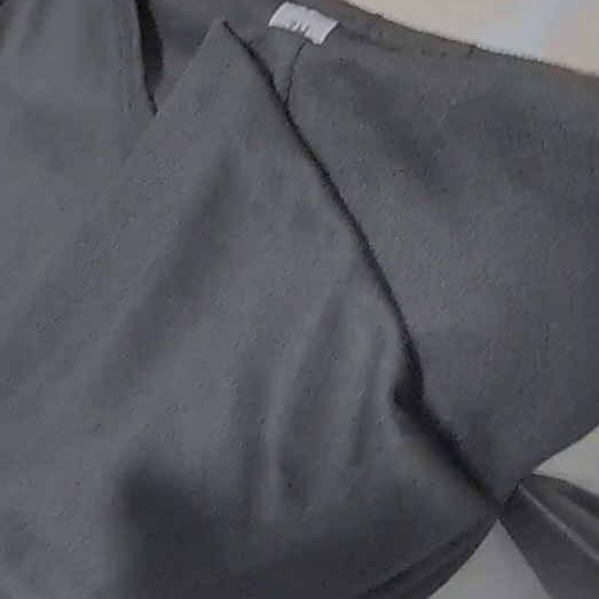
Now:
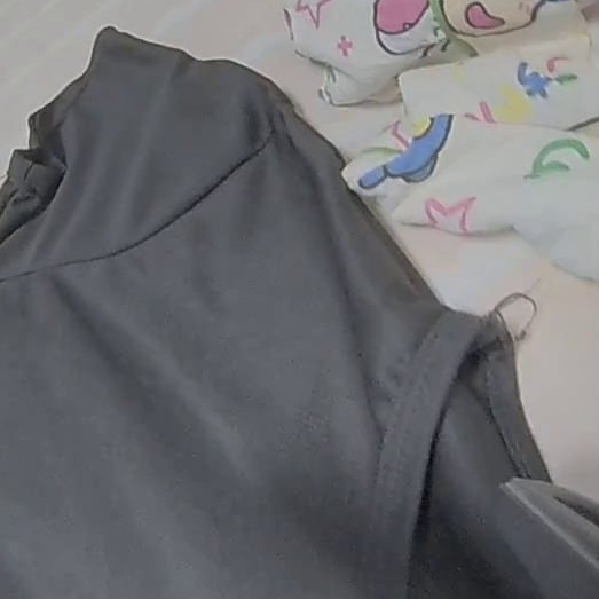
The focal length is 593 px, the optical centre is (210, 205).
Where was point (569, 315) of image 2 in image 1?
out of view
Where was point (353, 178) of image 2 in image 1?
out of view
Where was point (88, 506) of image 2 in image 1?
out of view
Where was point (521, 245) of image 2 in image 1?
out of view
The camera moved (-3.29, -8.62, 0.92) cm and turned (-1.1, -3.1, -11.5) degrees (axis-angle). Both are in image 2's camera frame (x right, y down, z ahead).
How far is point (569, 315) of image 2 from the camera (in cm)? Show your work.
Same point in image 1: out of view, so can't triangulate
Depth by eye ≈ 14.4 cm
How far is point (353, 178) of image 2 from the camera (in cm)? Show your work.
Same point in image 1: out of view, so can't triangulate
Depth by eye ≈ 18.3 cm
